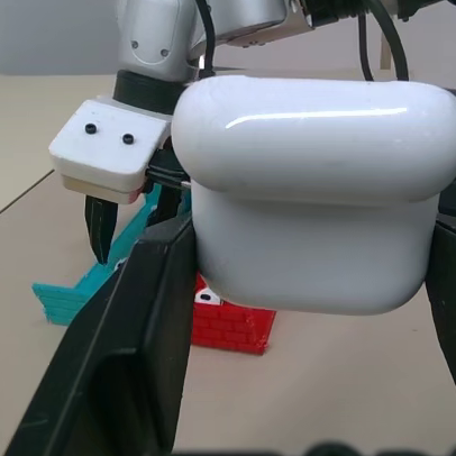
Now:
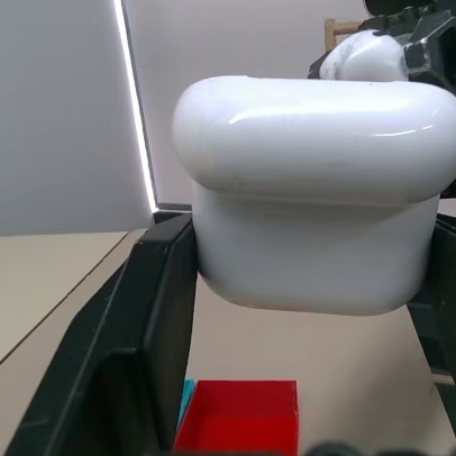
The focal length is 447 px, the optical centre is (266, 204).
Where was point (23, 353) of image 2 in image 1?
hidden
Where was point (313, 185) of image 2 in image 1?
moved
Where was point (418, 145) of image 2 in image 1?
moved
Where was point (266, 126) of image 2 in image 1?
moved
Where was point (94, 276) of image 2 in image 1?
hidden
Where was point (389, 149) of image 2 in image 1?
moved
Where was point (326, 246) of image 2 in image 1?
moved
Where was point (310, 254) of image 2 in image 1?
moved
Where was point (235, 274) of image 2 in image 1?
moved
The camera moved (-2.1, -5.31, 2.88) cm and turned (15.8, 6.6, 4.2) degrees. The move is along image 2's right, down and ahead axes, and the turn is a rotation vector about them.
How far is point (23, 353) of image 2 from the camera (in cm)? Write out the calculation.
Match in image 1: hidden, so can't triangulate
Depth ≈ 42.6 cm
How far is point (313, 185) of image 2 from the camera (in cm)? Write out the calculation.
Match in image 1: it moved, so can't triangulate
Depth ≈ 7.3 cm
